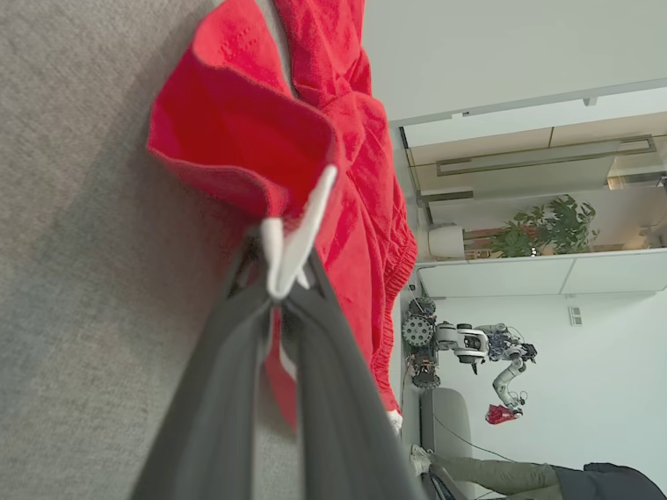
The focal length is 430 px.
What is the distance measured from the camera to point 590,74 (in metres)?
0.82

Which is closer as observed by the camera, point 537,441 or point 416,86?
point 416,86

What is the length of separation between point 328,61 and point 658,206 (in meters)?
4.25

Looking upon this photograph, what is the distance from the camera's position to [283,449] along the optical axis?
260 mm

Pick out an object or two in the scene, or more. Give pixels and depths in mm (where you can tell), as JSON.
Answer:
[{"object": "person", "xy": [576, 489]}, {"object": "leafy plant", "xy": [547, 228], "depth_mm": 4189}]

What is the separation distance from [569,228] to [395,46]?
12.740ft

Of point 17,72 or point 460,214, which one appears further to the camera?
point 460,214

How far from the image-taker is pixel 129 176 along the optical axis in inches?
4.77

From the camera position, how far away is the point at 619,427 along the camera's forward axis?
315.5 cm

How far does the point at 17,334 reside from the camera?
3.79 inches

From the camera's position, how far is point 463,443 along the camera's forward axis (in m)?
3.08

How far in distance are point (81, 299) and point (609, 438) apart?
3.75 m

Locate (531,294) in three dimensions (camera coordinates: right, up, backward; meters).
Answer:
(1.473, -0.330, -3.558)

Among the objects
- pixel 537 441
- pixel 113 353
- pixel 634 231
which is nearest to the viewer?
pixel 113 353

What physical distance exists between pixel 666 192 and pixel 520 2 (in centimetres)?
359.2

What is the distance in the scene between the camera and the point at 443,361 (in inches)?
129.48

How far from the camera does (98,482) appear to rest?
0.13 meters

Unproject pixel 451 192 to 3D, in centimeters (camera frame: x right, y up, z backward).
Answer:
(104.4, 51.9, -406.8)
